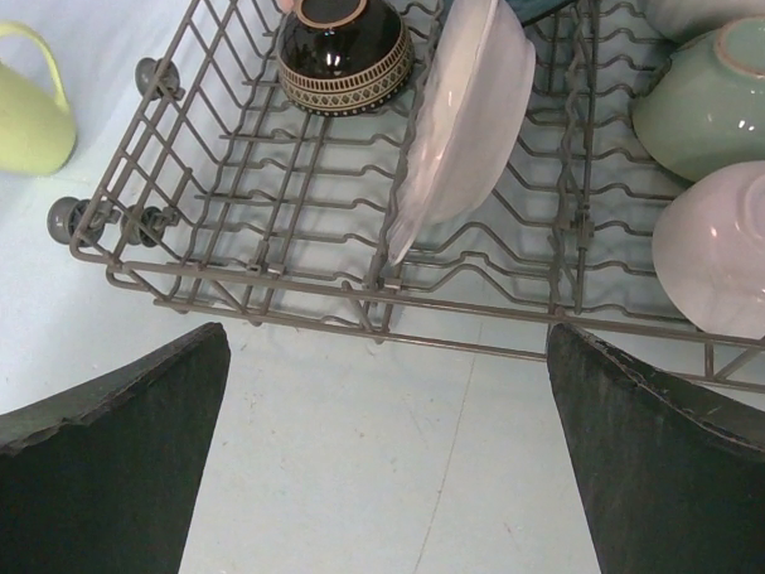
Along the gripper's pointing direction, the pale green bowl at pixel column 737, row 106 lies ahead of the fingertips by 19.9 centimeters.
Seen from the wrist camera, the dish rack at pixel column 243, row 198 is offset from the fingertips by 10.9 centimeters left.
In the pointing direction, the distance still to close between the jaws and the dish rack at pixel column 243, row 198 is 22.5 centimeters.
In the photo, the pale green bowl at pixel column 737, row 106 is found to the right of the gripper.
